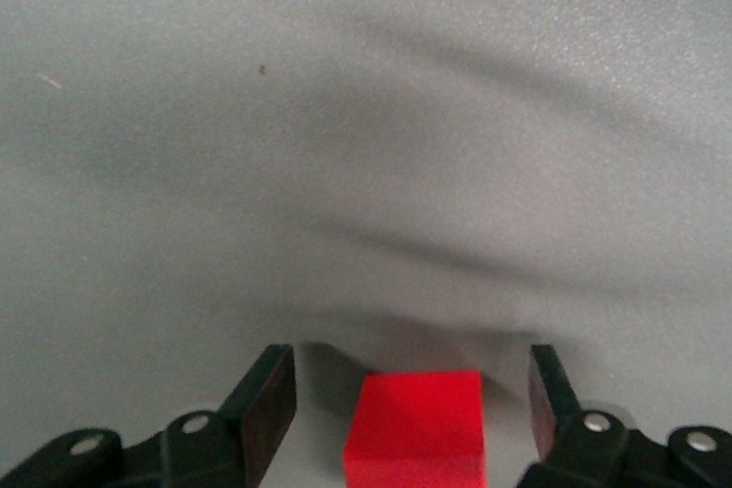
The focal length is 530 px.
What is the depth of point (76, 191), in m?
0.152
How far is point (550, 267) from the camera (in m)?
0.153
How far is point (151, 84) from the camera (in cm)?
14.6
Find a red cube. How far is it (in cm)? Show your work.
Position in the image: (417, 442)
Endpoints: (347, 442), (483, 442)
Size in pixels = 483 - 347 = 136 px
Real size ≈ 3.5 cm
Depth = focal length · real size / size in pixels = 530 · 3.5 / 136 = 13.6 cm
